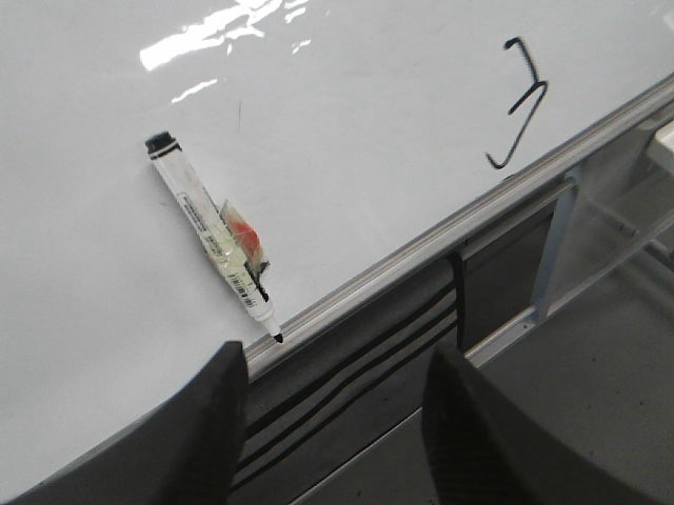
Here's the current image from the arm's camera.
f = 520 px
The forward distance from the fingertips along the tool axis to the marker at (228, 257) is 0.16 m.
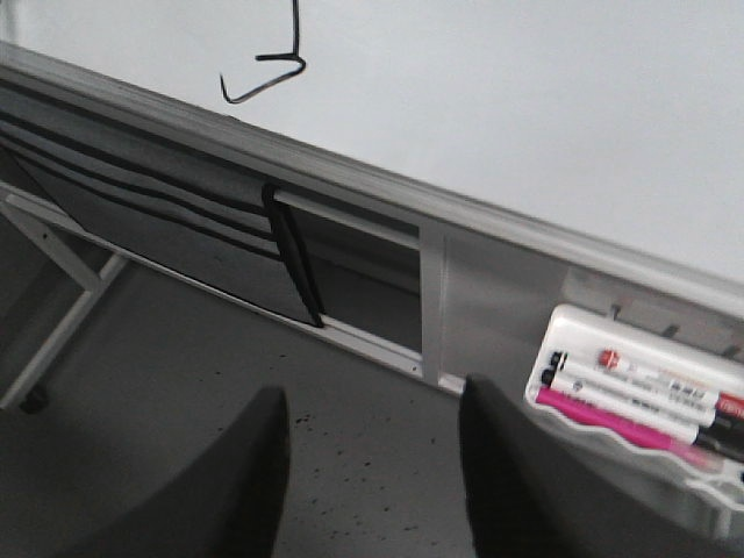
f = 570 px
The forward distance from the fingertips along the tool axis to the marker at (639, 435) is 0.23 m.
